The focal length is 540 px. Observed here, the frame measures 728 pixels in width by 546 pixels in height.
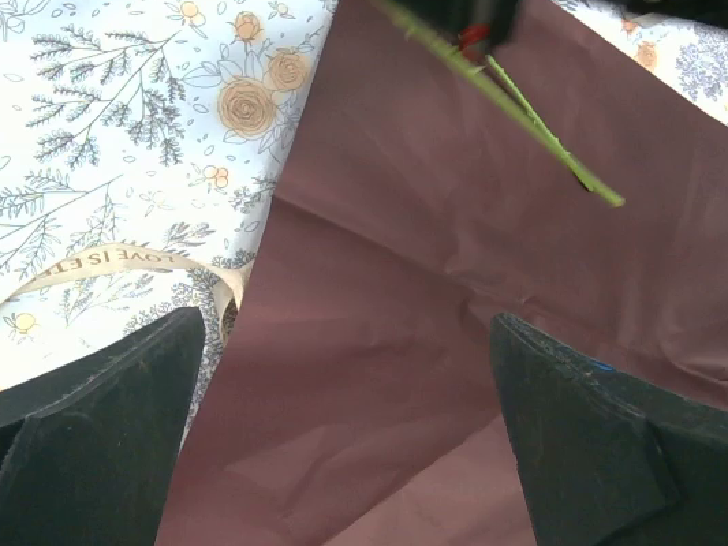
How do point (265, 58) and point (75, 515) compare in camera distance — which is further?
point (265, 58)

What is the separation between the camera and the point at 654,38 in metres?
0.53

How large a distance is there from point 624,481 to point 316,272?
0.29 metres

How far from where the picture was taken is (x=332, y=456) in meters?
0.37

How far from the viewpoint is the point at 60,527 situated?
78 millimetres

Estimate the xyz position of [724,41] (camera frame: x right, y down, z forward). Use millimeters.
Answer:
(385, -247, 569)

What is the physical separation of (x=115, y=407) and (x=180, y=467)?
0.26 meters

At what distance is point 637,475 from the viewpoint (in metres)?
0.07

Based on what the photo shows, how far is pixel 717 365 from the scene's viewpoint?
1.743ft

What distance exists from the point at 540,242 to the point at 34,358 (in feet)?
1.26

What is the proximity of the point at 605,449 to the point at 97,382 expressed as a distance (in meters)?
0.08

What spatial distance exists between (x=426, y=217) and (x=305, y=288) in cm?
11.6

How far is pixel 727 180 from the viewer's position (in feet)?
1.83

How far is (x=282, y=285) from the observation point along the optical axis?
34.7 centimetres

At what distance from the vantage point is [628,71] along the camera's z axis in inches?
19.96

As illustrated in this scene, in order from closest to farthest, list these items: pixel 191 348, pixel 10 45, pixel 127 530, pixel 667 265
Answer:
pixel 127 530
pixel 191 348
pixel 10 45
pixel 667 265

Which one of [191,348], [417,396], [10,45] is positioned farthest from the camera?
[417,396]

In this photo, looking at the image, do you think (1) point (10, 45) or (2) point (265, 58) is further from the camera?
(2) point (265, 58)

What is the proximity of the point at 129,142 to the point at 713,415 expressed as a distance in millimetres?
333

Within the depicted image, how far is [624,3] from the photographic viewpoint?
17.7cm

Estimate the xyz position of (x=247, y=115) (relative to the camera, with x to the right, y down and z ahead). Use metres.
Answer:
(-0.079, -0.107, 0.358)

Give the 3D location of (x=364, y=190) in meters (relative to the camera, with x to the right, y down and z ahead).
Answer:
(0.000, -0.059, 0.385)
